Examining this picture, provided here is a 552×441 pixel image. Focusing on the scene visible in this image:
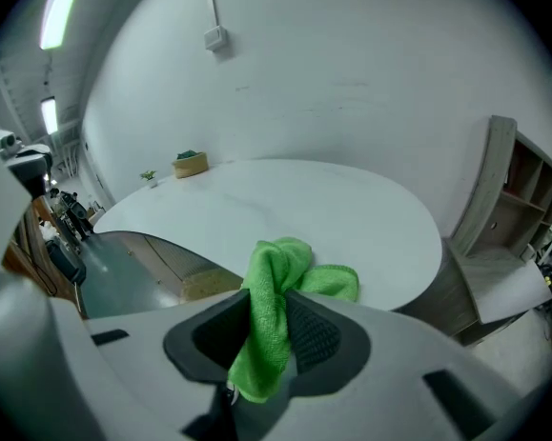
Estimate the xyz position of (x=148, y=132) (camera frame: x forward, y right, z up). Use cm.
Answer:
(71.6, -92.4, 64.3)

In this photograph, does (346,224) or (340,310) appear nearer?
(340,310)

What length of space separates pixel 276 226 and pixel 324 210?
3.49 inches

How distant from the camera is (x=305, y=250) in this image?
146 millimetres

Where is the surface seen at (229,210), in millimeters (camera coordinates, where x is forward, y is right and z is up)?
(273, -92, 19)

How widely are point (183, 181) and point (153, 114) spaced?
66.0 centimetres

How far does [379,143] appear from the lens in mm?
430

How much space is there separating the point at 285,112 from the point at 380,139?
0.37 meters

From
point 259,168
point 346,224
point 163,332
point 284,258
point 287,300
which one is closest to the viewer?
point 163,332

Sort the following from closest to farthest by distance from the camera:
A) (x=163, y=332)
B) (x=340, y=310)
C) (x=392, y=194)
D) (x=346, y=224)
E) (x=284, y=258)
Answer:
(x=163, y=332) → (x=340, y=310) → (x=284, y=258) → (x=346, y=224) → (x=392, y=194)

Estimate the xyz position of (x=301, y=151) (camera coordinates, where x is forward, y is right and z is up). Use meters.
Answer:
(0.550, 0.108, 0.281)

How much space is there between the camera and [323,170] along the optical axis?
399mm

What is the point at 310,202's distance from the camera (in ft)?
0.87

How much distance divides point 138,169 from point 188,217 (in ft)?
4.74

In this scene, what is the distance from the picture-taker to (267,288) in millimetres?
101

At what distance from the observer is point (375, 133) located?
418 mm

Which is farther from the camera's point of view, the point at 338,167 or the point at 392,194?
the point at 338,167

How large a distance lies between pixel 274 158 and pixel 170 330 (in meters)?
0.65

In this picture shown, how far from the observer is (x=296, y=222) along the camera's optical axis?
22.0cm

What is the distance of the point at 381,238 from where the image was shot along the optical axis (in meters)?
0.17

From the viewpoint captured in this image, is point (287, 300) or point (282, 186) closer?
point (287, 300)

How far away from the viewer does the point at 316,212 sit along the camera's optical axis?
23.5 centimetres

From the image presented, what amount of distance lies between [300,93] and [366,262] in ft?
1.89
